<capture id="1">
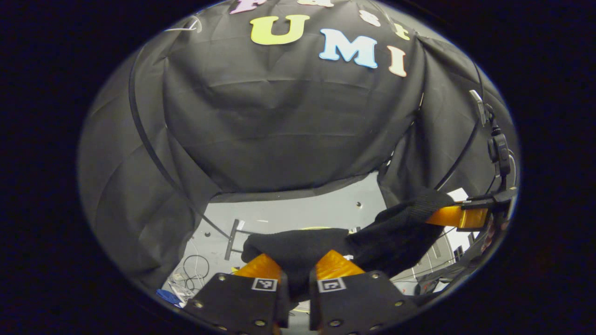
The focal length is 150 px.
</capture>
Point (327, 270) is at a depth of 8 centimeters.
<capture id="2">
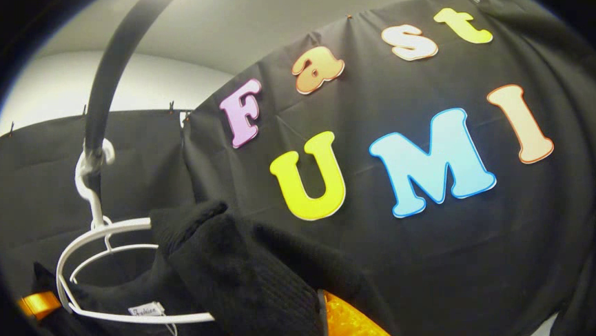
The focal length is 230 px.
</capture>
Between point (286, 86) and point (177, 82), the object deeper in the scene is point (177, 82).
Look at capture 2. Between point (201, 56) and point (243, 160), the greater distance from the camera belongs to point (201, 56).
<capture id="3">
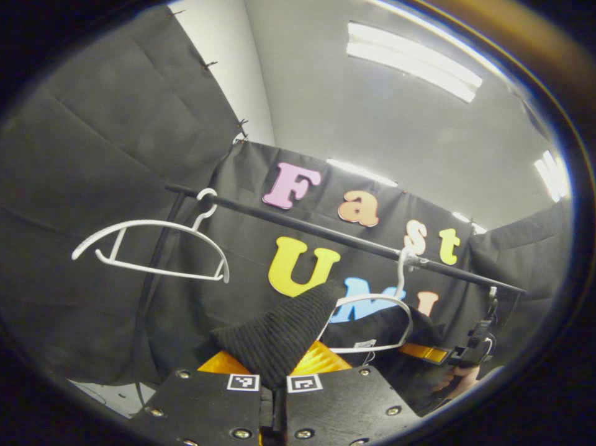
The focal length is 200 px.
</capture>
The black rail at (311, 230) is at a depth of 33 centimeters.
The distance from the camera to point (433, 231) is 114 centimeters.
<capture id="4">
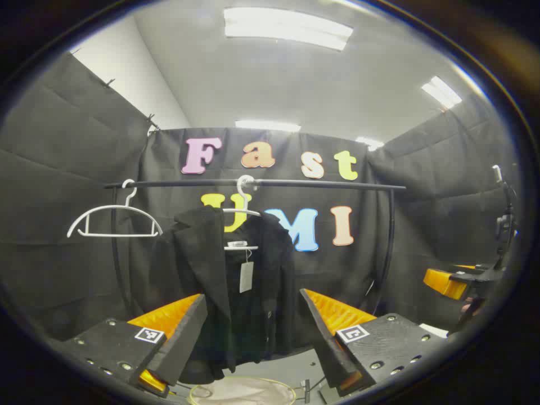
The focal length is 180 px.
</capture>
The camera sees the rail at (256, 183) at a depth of 46 centimeters.
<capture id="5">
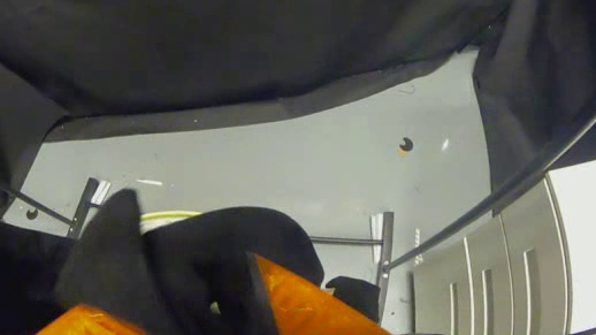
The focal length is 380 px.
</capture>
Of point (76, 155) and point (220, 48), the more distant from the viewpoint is point (76, 155).
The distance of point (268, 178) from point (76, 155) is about 72 centimeters.
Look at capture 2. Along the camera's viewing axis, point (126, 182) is 83 centimeters out.
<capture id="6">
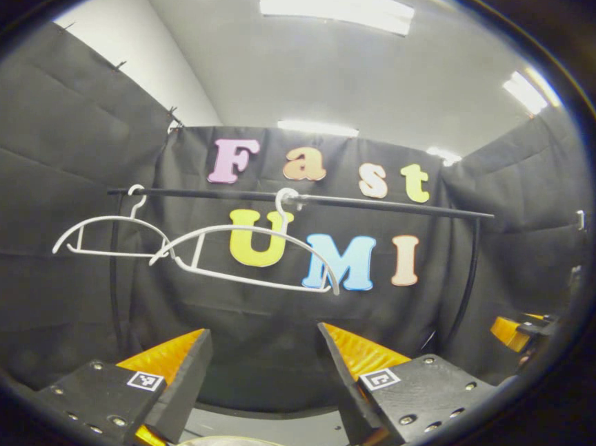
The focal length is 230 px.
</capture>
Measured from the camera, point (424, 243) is 60 centimeters away.
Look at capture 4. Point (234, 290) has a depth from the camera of 43 centimeters.
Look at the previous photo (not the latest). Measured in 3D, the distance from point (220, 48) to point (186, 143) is 40 centimeters.
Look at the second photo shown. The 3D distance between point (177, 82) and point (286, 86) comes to 251 centimeters.
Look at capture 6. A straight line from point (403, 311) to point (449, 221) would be 35 centimeters long.
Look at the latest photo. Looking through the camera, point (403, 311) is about 57 centimeters away.
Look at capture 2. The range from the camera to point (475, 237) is 47 centimeters.
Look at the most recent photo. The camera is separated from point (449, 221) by 60 centimeters.
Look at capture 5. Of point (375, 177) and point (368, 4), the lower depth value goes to point (368, 4).
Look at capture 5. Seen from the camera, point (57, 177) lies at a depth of 113 centimeters.
